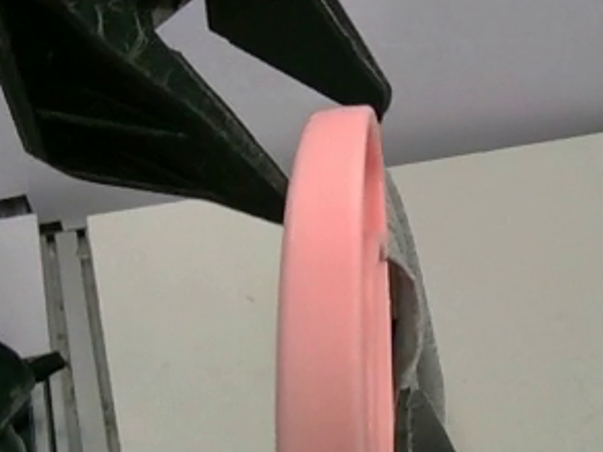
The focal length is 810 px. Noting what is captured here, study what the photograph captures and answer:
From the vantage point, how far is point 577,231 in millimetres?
844

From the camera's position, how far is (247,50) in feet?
0.994

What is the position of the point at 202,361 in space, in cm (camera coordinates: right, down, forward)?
(-8.6, 12.0, 72.6)

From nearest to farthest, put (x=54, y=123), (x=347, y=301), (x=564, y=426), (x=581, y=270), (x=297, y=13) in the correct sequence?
(x=347, y=301), (x=54, y=123), (x=297, y=13), (x=564, y=426), (x=581, y=270)

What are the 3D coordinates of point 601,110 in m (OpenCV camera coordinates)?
(0.376, -0.145, 0.997)

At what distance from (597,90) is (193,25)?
1.612 feet

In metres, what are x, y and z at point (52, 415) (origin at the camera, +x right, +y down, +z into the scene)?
(-0.207, 0.160, 0.701)

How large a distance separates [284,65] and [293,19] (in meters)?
0.021

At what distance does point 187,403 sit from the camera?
693mm

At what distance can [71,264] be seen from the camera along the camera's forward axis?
0.838 metres

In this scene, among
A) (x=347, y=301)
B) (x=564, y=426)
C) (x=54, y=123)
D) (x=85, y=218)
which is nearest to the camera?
(x=347, y=301)

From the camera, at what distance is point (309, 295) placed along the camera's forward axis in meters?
0.069

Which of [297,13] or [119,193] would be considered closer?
[297,13]

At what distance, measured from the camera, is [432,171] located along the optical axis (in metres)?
0.921

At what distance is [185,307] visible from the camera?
30.44 inches

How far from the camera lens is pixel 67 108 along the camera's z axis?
25.4 centimetres

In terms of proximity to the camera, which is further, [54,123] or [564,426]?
[564,426]

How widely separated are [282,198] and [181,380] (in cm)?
50.0

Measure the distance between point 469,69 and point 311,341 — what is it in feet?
2.890

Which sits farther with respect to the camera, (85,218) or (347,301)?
(85,218)

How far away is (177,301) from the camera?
2.559 ft

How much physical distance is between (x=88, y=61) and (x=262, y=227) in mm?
612

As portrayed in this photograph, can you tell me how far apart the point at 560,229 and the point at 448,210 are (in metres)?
0.122
